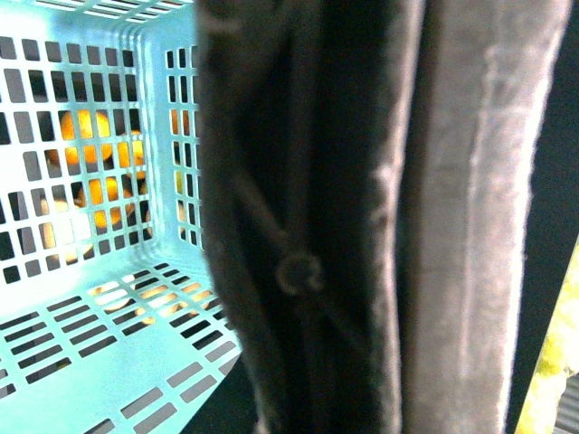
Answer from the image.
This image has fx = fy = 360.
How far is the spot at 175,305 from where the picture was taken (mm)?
297 millimetres

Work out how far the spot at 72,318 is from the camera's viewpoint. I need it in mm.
280 millimetres

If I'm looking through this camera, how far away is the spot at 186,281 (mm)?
327 millimetres

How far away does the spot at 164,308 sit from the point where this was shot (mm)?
293 millimetres

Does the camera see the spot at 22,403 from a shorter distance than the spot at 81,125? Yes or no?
yes

